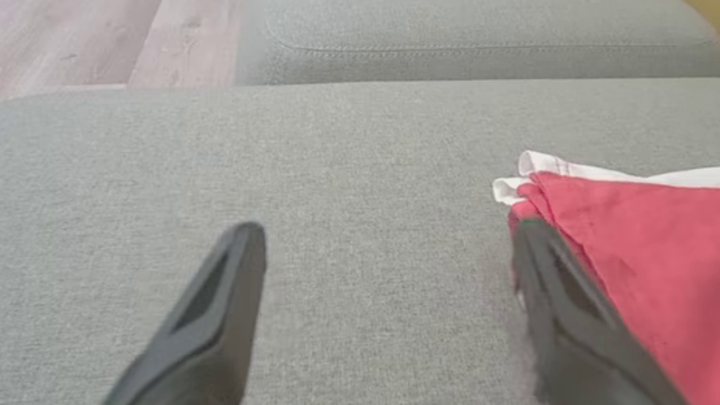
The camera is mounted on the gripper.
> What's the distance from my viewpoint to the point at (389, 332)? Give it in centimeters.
27.9 centimeters
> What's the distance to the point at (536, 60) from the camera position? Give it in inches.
26.3 inches
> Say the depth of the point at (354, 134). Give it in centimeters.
42.0 centimeters
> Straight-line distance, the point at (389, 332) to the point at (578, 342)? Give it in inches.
8.1 inches
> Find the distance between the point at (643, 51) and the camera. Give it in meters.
0.683 meters
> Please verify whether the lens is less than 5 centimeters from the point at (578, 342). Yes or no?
no
